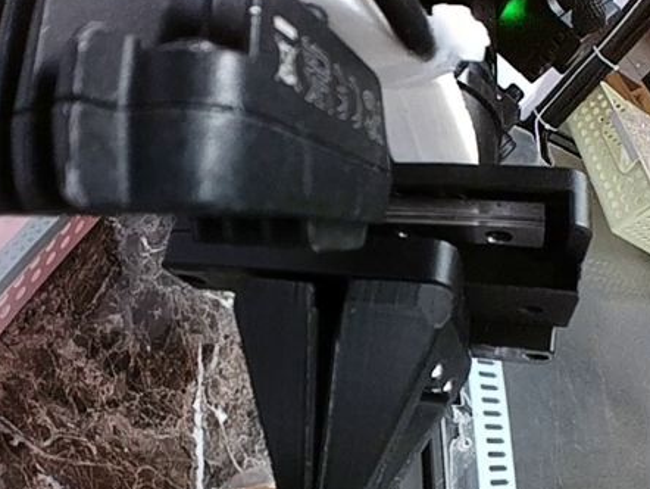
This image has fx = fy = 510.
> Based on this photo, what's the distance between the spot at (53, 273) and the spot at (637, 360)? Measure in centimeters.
57.4 cm.
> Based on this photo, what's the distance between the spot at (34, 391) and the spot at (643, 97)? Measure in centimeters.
359.3 cm.
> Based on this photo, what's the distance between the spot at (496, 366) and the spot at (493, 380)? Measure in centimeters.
1.4 cm.
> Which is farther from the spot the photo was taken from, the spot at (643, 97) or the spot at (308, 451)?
The spot at (643, 97).
